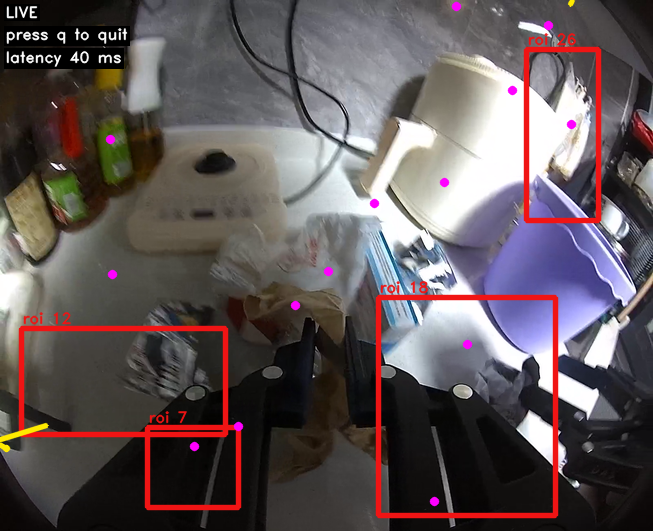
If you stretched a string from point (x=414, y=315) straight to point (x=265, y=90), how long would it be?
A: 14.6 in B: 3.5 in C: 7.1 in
A
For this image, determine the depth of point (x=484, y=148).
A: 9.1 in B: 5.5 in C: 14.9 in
A
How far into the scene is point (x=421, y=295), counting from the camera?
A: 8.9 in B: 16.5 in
A
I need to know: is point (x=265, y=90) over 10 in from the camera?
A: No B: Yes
B
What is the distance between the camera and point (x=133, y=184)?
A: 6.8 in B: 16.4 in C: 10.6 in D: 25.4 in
C
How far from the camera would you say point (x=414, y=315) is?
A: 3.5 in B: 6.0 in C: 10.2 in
B
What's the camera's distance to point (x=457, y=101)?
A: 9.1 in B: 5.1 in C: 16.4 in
A
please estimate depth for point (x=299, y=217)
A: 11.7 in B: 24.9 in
A
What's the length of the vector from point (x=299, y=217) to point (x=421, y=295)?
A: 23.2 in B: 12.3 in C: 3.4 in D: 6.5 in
D
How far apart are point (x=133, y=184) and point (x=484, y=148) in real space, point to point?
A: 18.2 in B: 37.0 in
A
